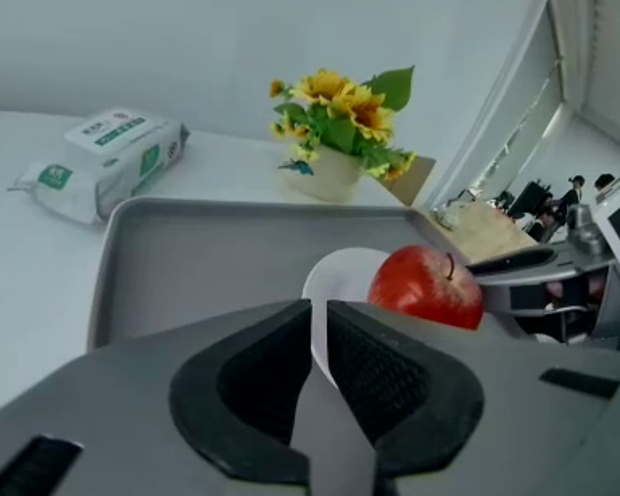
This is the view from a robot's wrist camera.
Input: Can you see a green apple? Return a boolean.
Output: false
